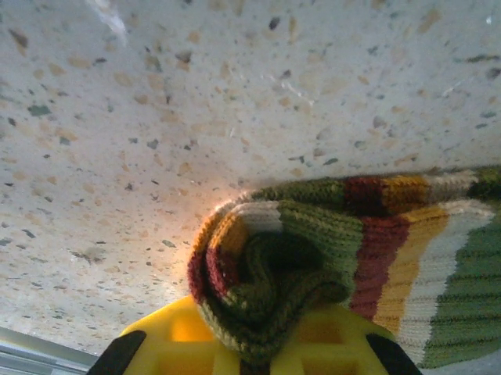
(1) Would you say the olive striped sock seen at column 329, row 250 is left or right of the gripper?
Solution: right
